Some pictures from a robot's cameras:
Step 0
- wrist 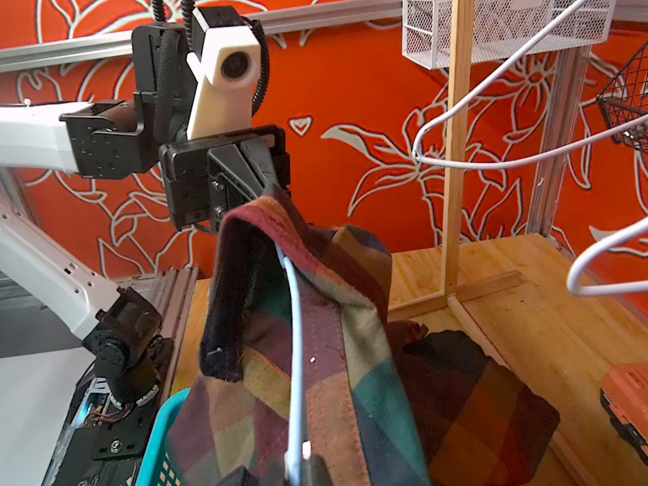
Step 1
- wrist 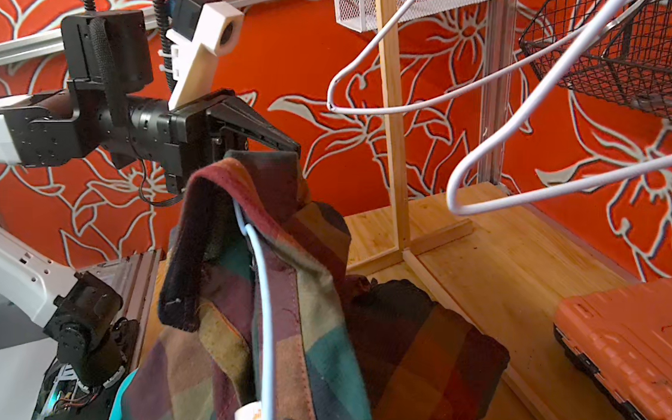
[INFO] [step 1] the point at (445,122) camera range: 35 inches
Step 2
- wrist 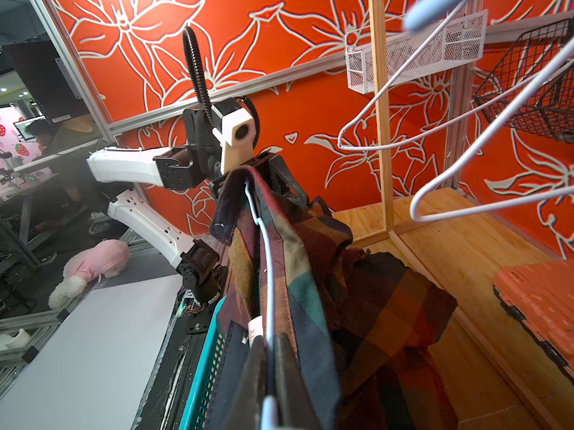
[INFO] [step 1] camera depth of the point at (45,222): 29 inches
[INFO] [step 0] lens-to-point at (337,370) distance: 6 inches
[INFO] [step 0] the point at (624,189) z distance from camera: 28 inches
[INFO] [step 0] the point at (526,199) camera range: 35 inches
